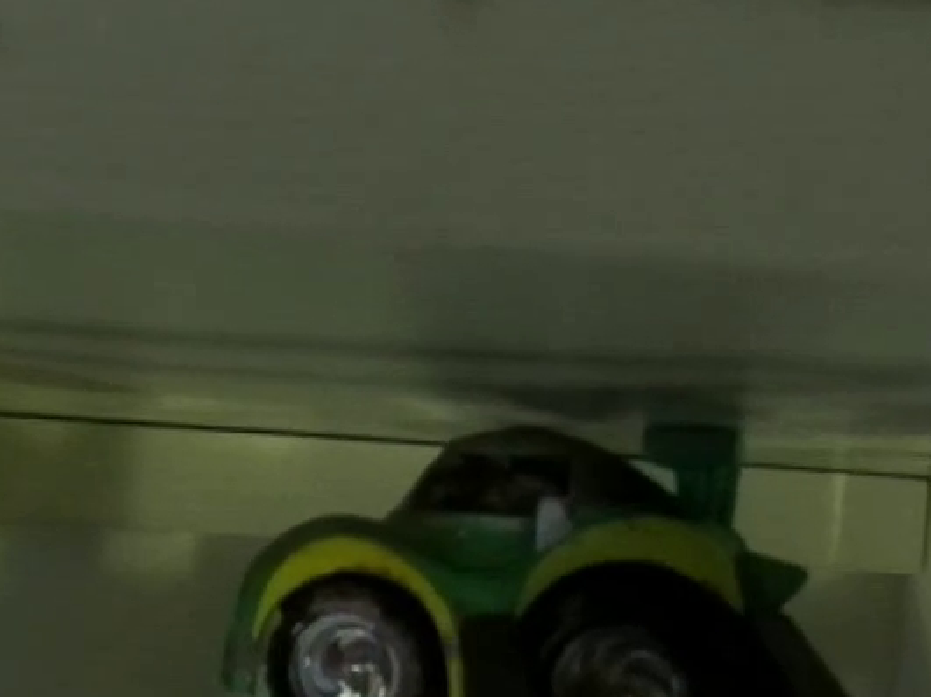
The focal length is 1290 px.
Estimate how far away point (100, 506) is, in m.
0.28
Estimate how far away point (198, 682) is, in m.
0.28
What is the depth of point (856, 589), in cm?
29.3
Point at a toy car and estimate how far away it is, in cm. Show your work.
Location: (537, 536)
Opposite edges: (262, 552), (743, 623)
Size in the image = √((743 - 262)² + (623 - 552)²) = 486 px
True size ≈ 6.4 cm
Distance from the camera = focal length · true size / size in the image = 1290 · 6.4 / 486 = 17.0 cm
